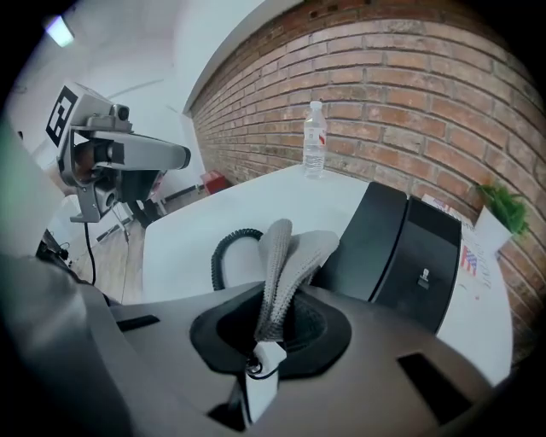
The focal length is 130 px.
<question>Estimate the distance from the camera to the grey knitted cloth @ <286, 257>. Measure in m.</question>
<answer>0.110</answer>
<question>Which is nearest the camera out of pixel <345, 288> and pixel <222, 154>?</question>
<answer>pixel <345, 288></answer>
<question>By how much does the camera's distance to pixel <286, 269> exceed its distance to pixel <275, 332> (m)?</question>
<answer>0.029</answer>
<question>Could you check if pixel <208, 206> is closer to the camera than 0.5 m? Answer yes or no.</question>
<answer>Yes</answer>
